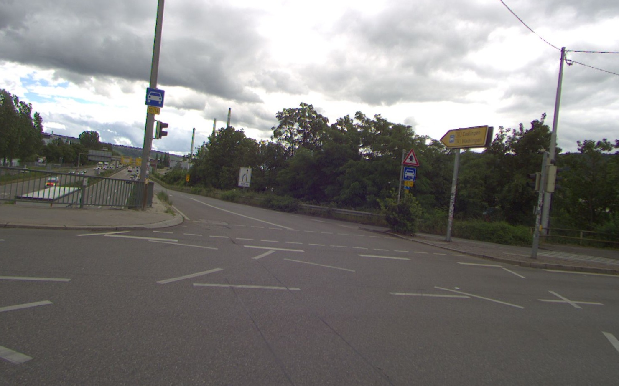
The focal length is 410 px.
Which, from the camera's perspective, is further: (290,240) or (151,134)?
(151,134)

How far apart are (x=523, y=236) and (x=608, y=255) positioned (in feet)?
13.0

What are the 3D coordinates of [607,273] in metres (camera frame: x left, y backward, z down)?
(-9.30, -13.05, 2.43)

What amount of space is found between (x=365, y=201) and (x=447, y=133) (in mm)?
12699

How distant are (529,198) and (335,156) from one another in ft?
45.8

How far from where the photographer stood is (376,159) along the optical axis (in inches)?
1326

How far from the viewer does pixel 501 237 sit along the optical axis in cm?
2329

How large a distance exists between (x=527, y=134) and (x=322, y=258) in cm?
2305

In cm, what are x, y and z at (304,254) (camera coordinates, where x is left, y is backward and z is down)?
(11, -956, 137)

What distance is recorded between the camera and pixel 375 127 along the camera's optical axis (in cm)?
3363

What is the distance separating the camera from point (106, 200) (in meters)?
13.2

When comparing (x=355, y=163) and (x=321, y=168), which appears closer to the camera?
(x=355, y=163)

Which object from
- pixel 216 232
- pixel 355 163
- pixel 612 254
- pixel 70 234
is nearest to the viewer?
pixel 70 234

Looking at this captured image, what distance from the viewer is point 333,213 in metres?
29.3

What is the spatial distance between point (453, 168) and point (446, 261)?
21293 millimetres

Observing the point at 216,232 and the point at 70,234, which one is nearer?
the point at 70,234

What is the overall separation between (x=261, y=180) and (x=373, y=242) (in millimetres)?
34052

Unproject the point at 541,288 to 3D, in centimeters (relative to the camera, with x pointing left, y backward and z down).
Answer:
(-488, -875, 193)

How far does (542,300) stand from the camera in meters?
7.39

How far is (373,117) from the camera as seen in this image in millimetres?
36203

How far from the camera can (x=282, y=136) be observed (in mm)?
47269

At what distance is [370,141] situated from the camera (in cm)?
3268

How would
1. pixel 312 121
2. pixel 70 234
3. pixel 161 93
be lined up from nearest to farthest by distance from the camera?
1. pixel 70 234
2. pixel 161 93
3. pixel 312 121
